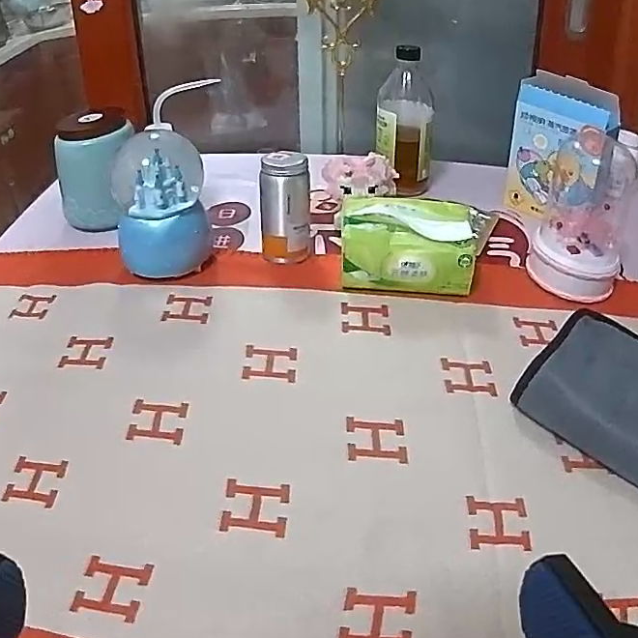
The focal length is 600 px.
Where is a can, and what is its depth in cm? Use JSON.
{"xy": [282, 170], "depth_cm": 57.4}
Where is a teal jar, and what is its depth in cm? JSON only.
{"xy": [89, 139], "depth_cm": 63.1}
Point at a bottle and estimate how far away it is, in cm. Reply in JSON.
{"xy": [406, 108], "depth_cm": 67.2}
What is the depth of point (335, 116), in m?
0.872
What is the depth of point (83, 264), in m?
0.659
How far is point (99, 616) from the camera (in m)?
0.361
